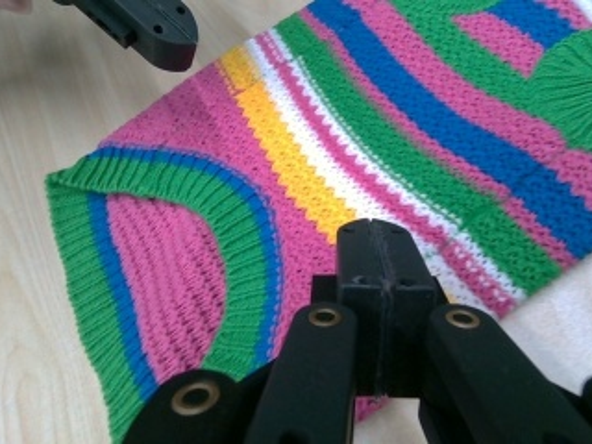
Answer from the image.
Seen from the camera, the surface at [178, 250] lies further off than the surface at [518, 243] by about 39 mm.
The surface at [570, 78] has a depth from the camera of 141 mm.
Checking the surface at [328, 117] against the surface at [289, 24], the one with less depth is the surface at [328, 117].
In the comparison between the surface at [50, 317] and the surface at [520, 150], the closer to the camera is the surface at [520, 150].
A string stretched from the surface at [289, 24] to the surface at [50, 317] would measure 167 mm.
